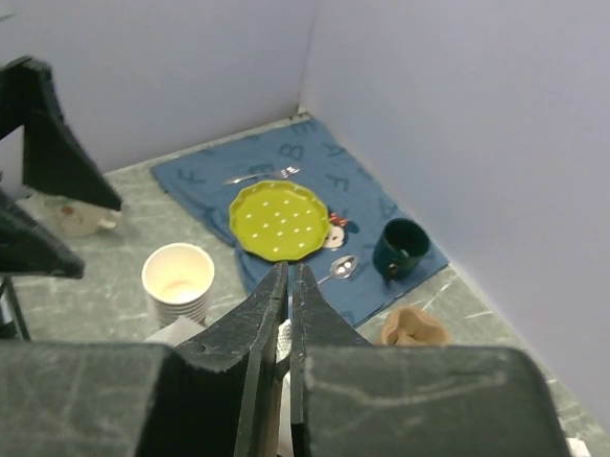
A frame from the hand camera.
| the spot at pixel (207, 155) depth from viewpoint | 0.885 metres |
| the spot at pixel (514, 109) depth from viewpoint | 0.612 metres |
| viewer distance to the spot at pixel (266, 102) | 1.001 metres |
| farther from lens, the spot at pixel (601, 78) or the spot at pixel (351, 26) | the spot at pixel (351, 26) |
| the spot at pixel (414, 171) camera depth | 0.833 metres |
